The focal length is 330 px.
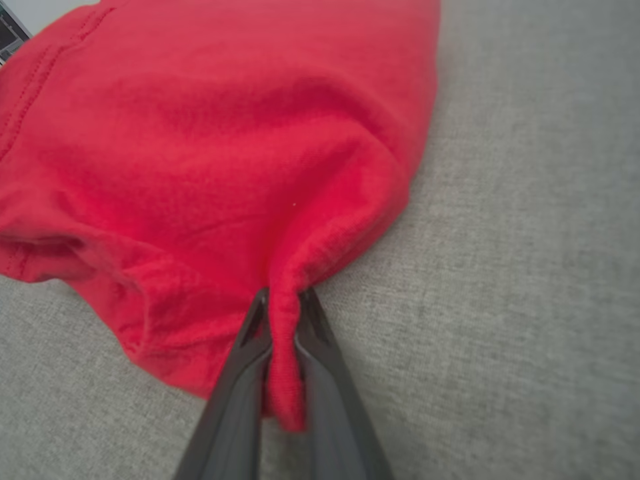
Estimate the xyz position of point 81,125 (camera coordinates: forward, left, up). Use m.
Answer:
(0.108, 0.083, 0.041)

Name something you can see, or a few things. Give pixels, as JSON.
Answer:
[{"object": "garment", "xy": [200, 133]}]

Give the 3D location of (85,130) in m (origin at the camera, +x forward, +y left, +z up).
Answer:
(0.107, 0.081, 0.038)

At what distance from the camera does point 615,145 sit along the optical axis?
4.48 inches

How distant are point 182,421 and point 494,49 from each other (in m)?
0.206

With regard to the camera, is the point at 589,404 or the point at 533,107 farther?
the point at 533,107

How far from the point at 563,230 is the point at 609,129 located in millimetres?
45

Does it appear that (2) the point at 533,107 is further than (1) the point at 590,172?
Yes

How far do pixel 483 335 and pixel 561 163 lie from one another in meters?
0.065

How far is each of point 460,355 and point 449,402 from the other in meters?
0.012

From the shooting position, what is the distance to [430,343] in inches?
3.70

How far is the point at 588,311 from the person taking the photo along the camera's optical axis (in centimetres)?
8.7

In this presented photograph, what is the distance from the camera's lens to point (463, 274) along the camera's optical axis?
0.338 feet

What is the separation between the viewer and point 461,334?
0.093 metres

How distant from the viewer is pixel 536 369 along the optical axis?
0.272ft

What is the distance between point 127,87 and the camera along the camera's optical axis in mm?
111

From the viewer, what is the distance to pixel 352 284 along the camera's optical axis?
112mm

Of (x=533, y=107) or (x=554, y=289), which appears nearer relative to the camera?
(x=554, y=289)
